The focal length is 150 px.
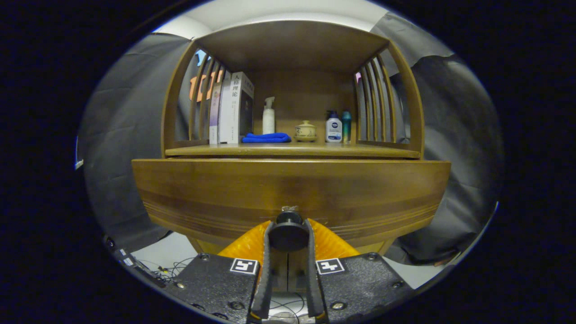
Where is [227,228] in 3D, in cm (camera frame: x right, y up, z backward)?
(-7.6, -8.7, -14.1)

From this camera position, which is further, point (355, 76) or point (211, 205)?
point (355, 76)

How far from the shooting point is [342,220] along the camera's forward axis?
14.2 cm

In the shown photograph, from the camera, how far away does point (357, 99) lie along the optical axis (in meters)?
0.495

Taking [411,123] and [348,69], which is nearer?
[411,123]

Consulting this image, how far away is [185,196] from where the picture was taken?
5.36 inches

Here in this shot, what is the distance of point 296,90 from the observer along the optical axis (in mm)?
517

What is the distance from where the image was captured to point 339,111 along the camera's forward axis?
1.735 feet

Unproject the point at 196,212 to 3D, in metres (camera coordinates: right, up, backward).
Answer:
(-0.117, -0.069, -0.139)

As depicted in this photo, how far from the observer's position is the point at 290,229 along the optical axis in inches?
3.96

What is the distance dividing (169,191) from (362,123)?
23.71 inches

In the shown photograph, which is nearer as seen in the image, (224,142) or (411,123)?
(411,123)

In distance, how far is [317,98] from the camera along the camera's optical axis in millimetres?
522

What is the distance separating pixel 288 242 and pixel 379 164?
12.5 cm

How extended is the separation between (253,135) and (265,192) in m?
0.323

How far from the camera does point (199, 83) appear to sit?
28.6 cm

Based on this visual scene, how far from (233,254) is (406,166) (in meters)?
0.200

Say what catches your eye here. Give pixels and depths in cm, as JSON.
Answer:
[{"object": "white pump bottle", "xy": [268, 116], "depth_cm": 49.1}, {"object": "small lidded ceramic pot", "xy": [305, 130], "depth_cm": 47.4}, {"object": "countertop stand upright books", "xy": [231, 108], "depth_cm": 37.9}, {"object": "folded blue cloth", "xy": [266, 137], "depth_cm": 41.2}, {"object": "white-and-blue bottle", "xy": [333, 127], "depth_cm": 50.6}]
